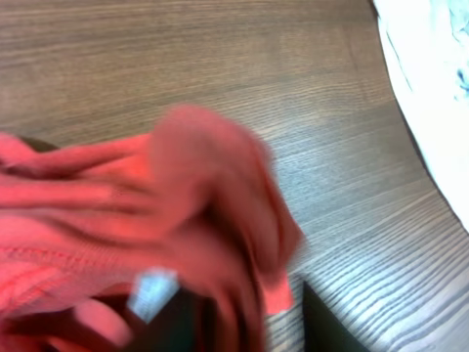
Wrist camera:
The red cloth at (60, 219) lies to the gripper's left.
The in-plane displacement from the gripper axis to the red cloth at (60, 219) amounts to 4.5 inches left and 1.4 inches down.
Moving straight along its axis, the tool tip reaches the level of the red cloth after 3.6 inches.
